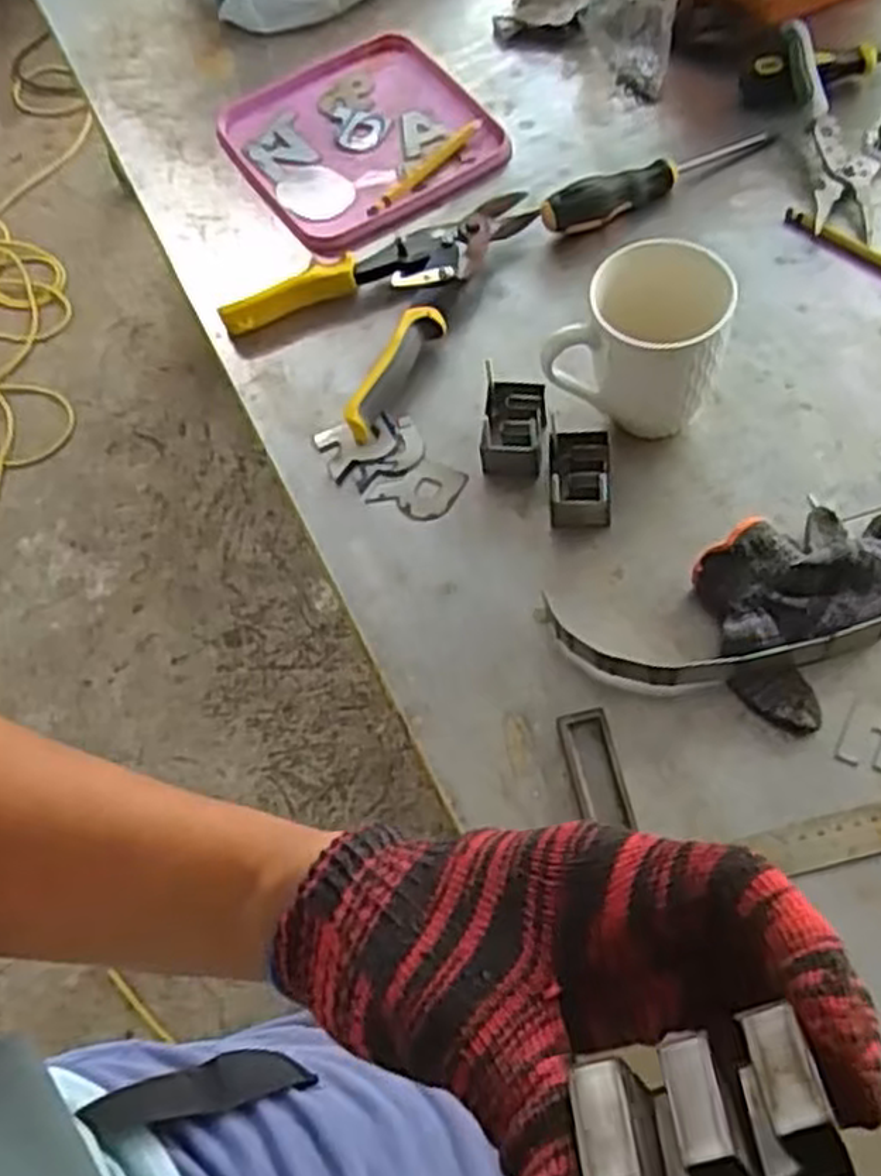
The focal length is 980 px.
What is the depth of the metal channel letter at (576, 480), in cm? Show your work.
Edge pixels: (579, 431), (579, 531)
True size across the view ≈ 6.3 cm
Size in pixels = 531 - 431 = 100 px
Distance = focal length * true size / size in pixels = 980 * 6.3 / 100 = 61.7 cm
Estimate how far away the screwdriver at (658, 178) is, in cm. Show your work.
Edge pixels: (542, 224), (777, 136)
True size across the view ≈ 18.8 cm
Size in pixels = sqrt((777 - 542)^2 + (224 - 136)^2) = 251 px
Distance = focal length * true size / size in pixels = 980 * 18.8 / 251 = 73.4 cm
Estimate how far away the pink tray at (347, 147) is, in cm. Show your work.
Edge pixels: (257, 196), (466, 90)
True size across the view ≈ 18.8 cm
Size in pixels = sqrt((466 - 257)^2 + (196 - 90)^2) = 234 px
Distance = focal length * true size / size in pixels = 980 * 18.8 / 234 = 78.7 cm
